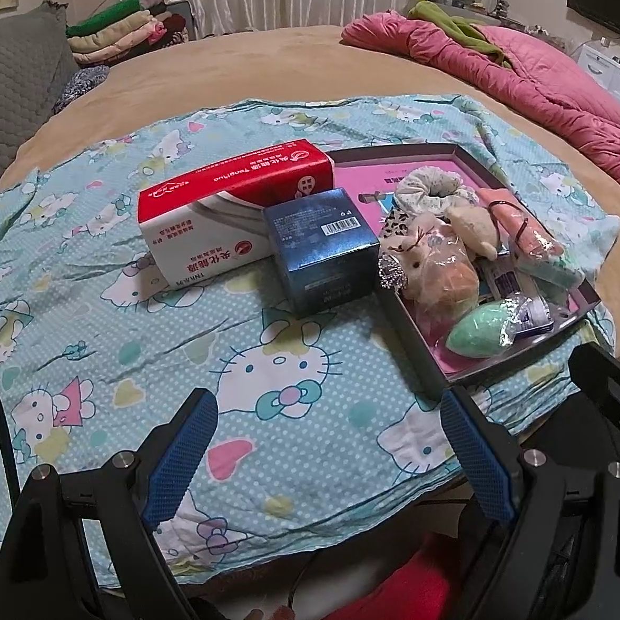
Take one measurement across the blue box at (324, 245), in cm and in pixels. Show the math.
Physical span ~ 9.6 cm
Edges: (309, 195), (342, 303)
Span in the image = sqrt((342 - 309)**2 + (303 - 195)**2) = 113 px
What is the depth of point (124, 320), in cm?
25.7
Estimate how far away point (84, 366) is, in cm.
22.5
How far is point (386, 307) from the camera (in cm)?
27.3
